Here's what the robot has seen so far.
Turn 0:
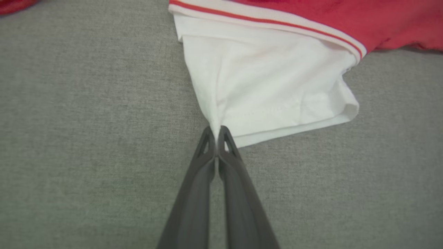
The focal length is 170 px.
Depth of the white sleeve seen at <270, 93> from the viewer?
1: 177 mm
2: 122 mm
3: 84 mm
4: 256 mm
2: 122 mm
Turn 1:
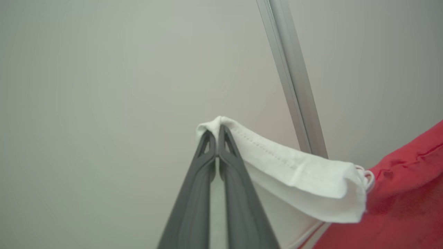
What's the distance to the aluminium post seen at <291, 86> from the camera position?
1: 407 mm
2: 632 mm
1: 407 mm
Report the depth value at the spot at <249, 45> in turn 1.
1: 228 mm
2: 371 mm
2: 371 mm
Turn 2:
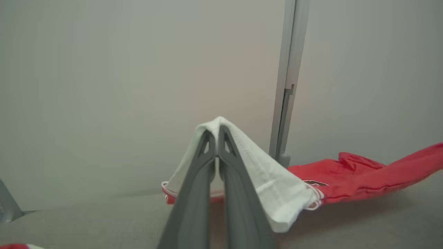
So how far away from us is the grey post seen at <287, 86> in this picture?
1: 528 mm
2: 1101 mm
1: 528 mm
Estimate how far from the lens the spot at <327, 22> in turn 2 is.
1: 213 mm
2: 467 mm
2: 467 mm
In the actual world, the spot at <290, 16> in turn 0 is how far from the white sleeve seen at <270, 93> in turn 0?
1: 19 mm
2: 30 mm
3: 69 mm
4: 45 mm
3: 69 mm
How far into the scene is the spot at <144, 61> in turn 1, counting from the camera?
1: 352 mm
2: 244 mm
1: 352 mm
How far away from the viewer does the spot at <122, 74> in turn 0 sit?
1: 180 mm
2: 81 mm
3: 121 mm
3: 121 mm
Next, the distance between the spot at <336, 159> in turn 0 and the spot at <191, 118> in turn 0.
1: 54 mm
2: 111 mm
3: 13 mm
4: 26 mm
2: 111 mm
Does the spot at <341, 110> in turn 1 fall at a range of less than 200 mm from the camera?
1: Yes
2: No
2: No
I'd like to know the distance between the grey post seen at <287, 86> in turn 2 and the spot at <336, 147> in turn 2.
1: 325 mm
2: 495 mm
1: 325 mm
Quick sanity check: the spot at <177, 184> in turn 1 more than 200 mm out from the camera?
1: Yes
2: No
1: Yes
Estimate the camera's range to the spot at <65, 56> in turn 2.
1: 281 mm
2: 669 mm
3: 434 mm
3: 434 mm
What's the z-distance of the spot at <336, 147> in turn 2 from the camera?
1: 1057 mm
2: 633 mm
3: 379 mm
2: 633 mm
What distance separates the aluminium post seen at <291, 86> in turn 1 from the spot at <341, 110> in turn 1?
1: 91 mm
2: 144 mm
2: 144 mm
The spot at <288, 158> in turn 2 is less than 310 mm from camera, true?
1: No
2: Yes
1: No
